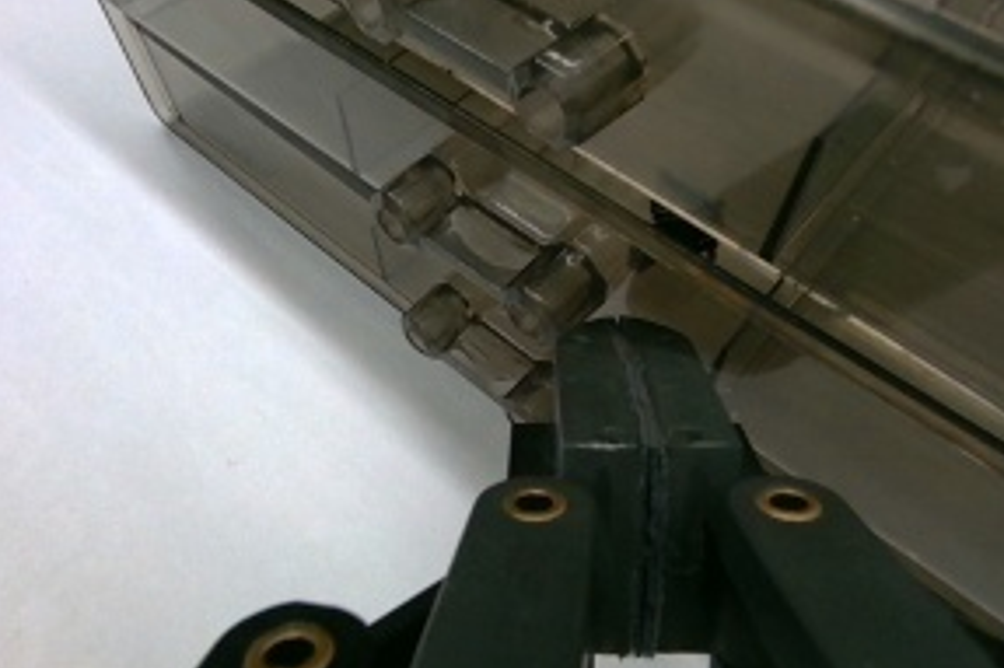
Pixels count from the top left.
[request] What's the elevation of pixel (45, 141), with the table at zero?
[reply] 0.000 m
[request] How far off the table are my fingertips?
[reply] 0.040 m
